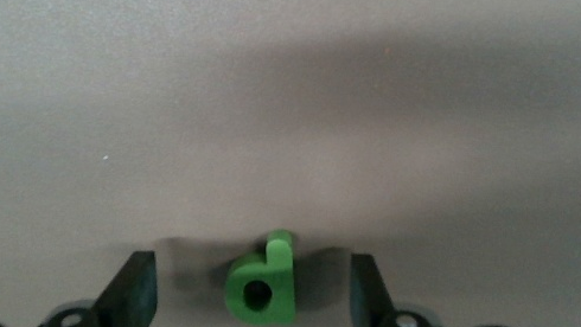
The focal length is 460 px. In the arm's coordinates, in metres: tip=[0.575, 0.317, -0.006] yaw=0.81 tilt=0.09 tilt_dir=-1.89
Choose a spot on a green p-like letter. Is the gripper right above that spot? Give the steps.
Green p-like letter: pixel (261, 280)
Going straight down, the gripper lands at: (256, 274)
Gap right in the image ~ 0.003 m
Gap up in the image ~ 0.003 m
Image right, in the arm's axes = (cos(yaw), sin(yaw)) = (cos(0.81), sin(0.81)) = (0.689, 0.724)
Image up, in the arm's axes = (-sin(yaw), cos(yaw)) = (-0.724, 0.689)
Move = gap right * image right + gap up * image up = 0.003 * (0.689, 0.724) + 0.003 * (-0.724, 0.689) = (0.000, 0.004) m
Goal = tip + move = (0.575, 0.317) + (0.000, 0.004) = (0.575, 0.321) m
Length of the move = sqrt(0.000**2 + 0.004**2) = 0.004 m
Lined up (within 0.02 m)? 0.004 < 0.02, so yes
